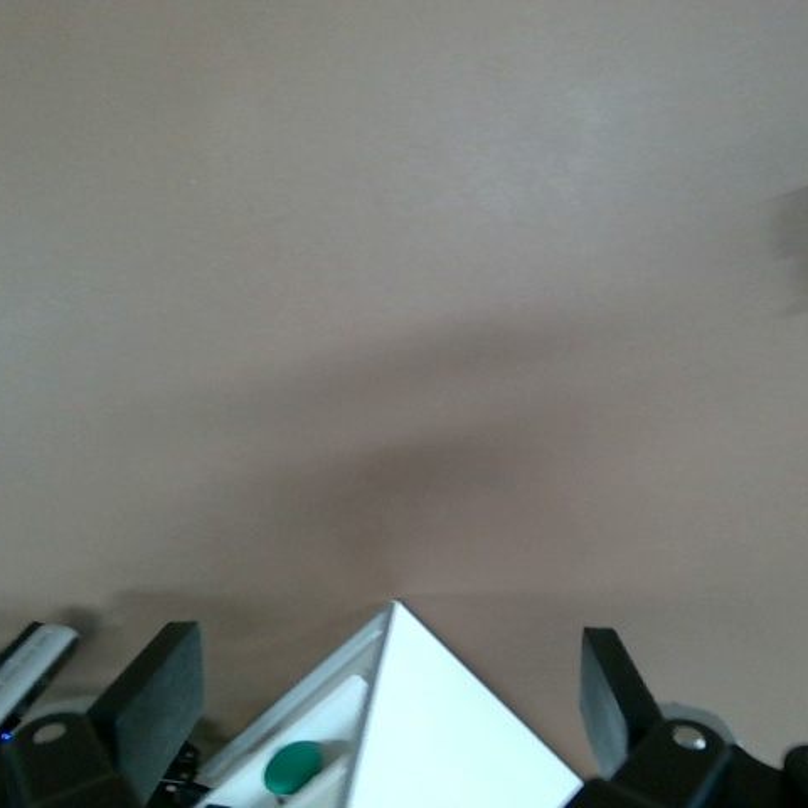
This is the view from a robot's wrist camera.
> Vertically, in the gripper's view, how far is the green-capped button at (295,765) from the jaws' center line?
Down: 23.2 centimetres.
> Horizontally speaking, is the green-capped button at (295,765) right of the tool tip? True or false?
False.
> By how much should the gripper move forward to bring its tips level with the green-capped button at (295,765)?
Around 27.7 centimetres.
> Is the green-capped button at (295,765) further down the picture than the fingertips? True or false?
True.
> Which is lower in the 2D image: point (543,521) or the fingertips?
The fingertips.
